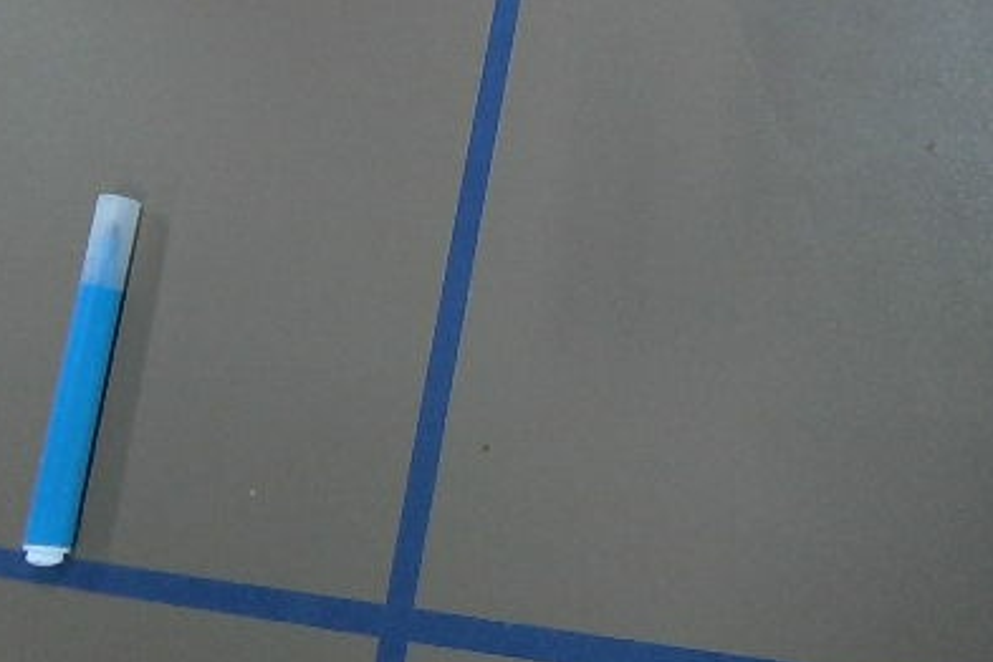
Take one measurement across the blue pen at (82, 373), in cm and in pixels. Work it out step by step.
Real size ≈ 13.2 cm
Edge pixels: (44, 564), (118, 198)
Size in pixels = √((118 - 44)² + (564 - 198)²) = 373 px
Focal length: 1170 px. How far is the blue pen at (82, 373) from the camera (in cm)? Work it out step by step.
Distance from the camera = focal length × real size / size in pixels = 1170 × 13.2 / 373 = 41.4 cm
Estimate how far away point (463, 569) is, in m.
0.372
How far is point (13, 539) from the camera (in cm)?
41.8
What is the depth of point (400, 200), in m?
0.422
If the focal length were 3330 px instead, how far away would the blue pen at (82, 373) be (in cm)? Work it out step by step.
Distance from the camera = focal length × real size / size in pixels = 3330 × 13.2 / 373 = 117.8 cm
